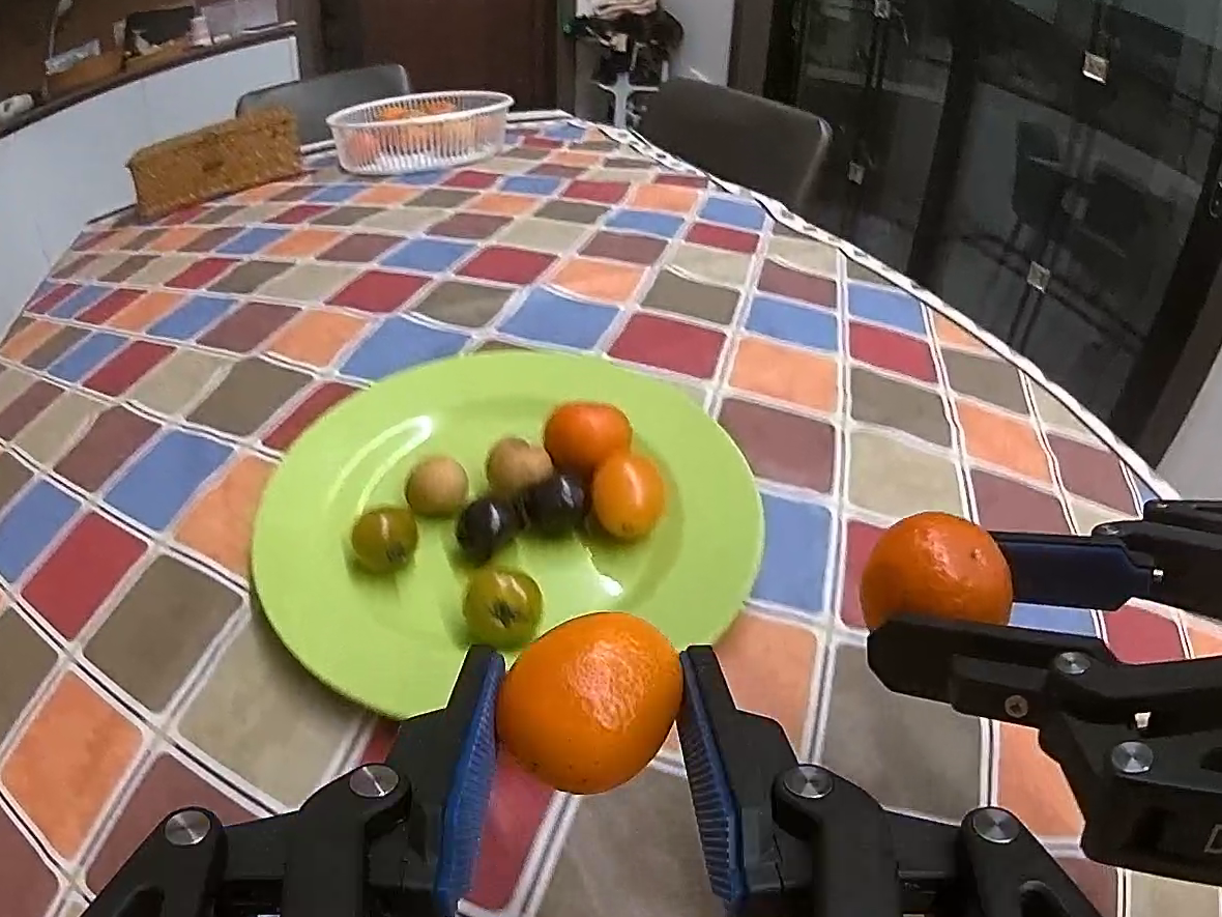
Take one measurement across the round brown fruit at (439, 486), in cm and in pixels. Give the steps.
Real size ≈ 2.8 cm
Edges: (405, 486), (468, 486)
Apparent size = 468 - 405 = 63 px
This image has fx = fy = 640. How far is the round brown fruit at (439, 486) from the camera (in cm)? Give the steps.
Depth = focal length · real size / apparent size = 640 · 2.8 / 63 = 28.4 cm
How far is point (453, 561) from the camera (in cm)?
26.0
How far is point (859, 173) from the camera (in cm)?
150.3
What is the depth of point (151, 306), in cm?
46.2
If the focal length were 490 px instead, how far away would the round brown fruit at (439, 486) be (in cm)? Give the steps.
Depth = focal length · real size / apparent size = 490 · 2.8 / 63 = 21.8 cm
